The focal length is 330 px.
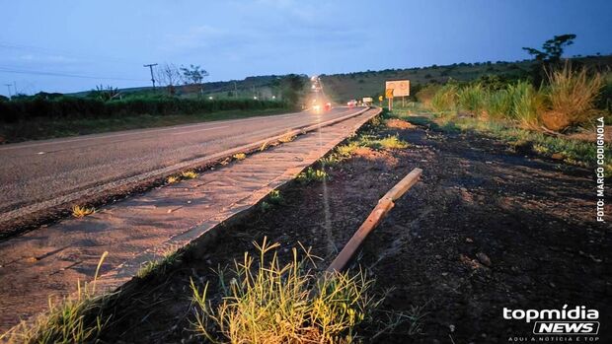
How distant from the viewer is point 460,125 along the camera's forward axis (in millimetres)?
11594

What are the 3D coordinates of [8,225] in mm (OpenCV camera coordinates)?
(-2339, 419, 2607)

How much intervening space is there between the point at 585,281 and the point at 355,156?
3846 mm

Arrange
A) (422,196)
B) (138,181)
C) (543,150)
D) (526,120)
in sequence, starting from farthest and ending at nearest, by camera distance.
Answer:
(526,120) → (543,150) → (138,181) → (422,196)

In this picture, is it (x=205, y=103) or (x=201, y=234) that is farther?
(x=205, y=103)

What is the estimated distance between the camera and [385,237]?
2.35 m

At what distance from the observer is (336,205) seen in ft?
10.2

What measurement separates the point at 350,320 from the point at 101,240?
73.6 inches

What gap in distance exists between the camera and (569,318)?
1.49 m

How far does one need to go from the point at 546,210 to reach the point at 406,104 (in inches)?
1262

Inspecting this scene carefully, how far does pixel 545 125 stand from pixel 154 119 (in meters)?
18.1

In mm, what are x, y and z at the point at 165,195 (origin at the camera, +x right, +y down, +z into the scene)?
(-1450, 244, 3420)

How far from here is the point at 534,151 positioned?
632 cm

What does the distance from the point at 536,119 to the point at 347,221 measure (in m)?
7.79

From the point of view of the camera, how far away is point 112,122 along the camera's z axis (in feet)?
53.3

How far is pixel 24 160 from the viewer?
625cm

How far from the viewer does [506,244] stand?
2150mm

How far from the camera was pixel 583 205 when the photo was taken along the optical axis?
114 inches

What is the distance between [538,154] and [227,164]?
5537 mm

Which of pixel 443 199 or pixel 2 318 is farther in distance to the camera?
pixel 443 199

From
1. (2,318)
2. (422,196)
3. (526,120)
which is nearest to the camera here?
(2,318)

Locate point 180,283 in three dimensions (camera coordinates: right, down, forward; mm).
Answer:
(-688, 610, 1814)

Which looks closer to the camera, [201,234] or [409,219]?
[201,234]
